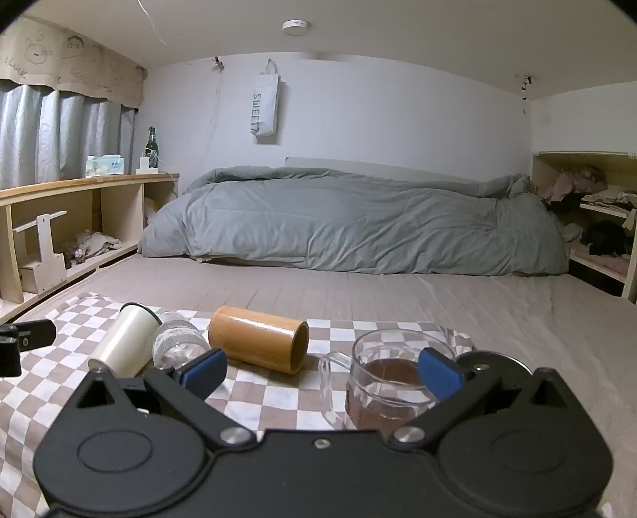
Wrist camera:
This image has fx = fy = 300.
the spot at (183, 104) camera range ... 122.3 centimeters.
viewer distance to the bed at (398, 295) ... 87.5 centimeters.
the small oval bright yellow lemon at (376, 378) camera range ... No small oval bright yellow lemon visible.
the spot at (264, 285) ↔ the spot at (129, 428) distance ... 85.2 centimeters.
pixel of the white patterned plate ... No white patterned plate visible.
